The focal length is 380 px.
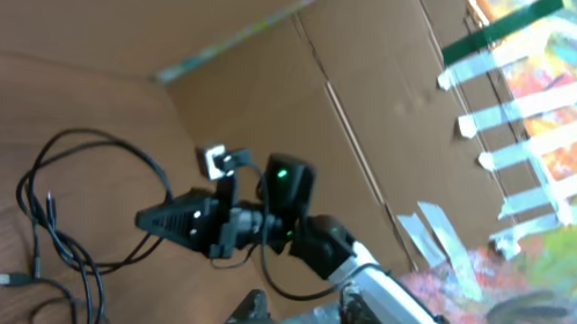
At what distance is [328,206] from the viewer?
109.8 centimetres

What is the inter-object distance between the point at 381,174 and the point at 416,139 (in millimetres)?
136

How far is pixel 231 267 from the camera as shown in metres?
1.020

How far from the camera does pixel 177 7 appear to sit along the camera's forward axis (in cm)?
79.0

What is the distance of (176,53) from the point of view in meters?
1.024

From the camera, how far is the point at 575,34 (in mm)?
928

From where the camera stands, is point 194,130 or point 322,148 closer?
point 322,148

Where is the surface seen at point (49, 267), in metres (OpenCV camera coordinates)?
(-0.344, 0.153, 0.554)

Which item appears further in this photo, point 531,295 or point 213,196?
point 531,295

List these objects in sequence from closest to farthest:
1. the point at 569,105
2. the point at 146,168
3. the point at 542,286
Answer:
the point at 146,168
the point at 569,105
the point at 542,286

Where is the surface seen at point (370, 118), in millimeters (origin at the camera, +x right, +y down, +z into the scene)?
(229, -121, 1046)

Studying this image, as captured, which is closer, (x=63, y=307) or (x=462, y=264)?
(x=63, y=307)

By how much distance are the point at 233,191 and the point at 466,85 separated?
2.582 ft

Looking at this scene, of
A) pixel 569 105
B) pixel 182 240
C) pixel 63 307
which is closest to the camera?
pixel 182 240

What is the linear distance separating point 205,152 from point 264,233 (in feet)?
0.436

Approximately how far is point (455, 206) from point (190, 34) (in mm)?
836

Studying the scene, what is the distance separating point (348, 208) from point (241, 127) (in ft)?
1.287

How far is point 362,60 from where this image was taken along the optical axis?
3.390ft

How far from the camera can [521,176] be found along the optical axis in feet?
3.229

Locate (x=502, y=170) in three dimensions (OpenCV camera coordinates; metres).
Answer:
(0.585, 0.024, 0.992)

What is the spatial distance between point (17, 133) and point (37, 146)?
0.108ft

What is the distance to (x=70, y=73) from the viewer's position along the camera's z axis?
0.792m

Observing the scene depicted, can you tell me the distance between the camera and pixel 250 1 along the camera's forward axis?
0.918 metres
